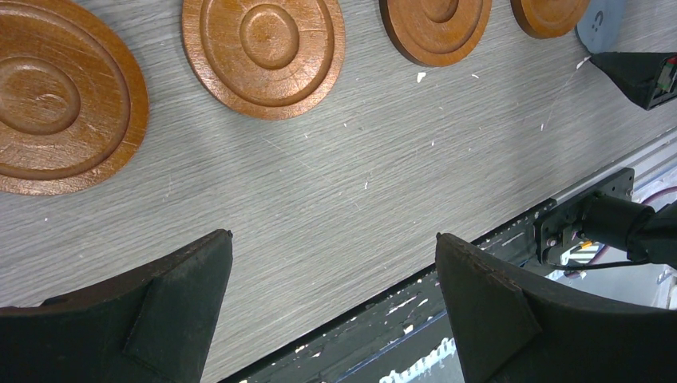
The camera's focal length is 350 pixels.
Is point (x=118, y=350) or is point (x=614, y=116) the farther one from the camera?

Point (x=614, y=116).

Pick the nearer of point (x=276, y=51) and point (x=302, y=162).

Point (x=276, y=51).

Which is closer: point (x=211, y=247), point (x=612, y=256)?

Point (x=211, y=247).

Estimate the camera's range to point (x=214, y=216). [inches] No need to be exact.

10in.

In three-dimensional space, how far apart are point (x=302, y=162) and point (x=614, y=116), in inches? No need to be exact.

17in.

